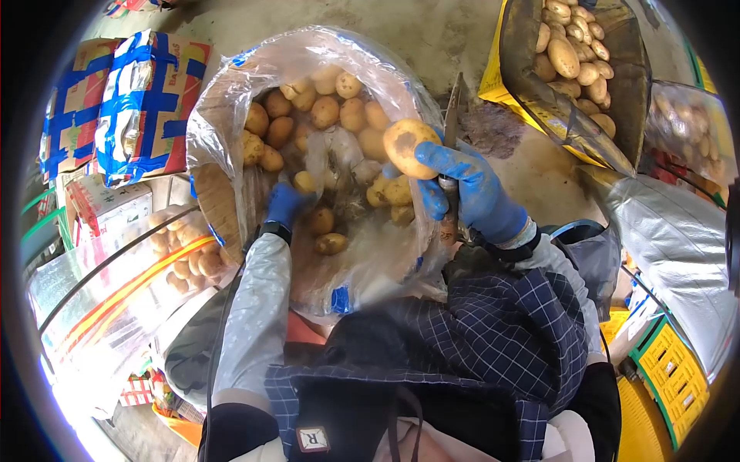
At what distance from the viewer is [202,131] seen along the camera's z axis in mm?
289

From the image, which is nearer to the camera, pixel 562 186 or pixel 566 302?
pixel 566 302

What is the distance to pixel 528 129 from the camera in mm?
475

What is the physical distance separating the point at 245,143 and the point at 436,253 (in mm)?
437

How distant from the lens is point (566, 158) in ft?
1.60

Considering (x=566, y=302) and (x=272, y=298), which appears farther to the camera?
(x=272, y=298)

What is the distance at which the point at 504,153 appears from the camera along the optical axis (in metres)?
0.51

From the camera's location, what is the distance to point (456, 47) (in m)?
0.41

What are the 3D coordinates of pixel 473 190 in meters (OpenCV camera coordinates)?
(0.088, -0.046, 0.217)

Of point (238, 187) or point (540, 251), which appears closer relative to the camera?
point (540, 251)

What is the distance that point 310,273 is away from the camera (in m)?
0.48

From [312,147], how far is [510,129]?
46.8cm

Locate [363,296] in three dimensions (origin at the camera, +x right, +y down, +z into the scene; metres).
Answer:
(-0.031, 0.092, 0.366)

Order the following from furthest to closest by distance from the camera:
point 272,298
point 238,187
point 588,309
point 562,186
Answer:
point 562,186 > point 238,187 > point 272,298 > point 588,309

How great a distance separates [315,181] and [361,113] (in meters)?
0.18

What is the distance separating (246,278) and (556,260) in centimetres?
43.1

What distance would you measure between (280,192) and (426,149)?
35.1cm

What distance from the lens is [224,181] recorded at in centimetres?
38.4

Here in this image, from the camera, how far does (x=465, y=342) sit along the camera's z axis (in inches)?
8.08

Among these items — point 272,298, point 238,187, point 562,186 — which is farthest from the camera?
point 562,186

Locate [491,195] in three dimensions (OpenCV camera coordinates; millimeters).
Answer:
(106, -42, 215)

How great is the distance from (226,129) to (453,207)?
0.42m

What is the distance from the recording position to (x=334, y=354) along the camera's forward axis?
370 millimetres
